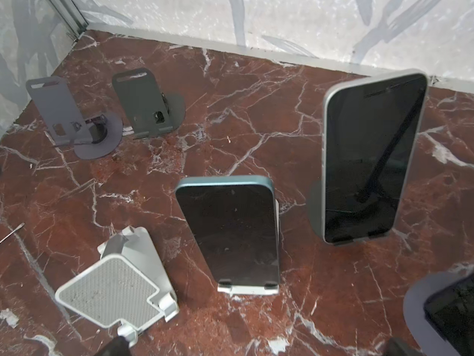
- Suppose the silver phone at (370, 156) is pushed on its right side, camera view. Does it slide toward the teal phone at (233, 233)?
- Yes.
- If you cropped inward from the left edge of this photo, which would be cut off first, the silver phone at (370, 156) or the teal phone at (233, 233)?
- The teal phone.
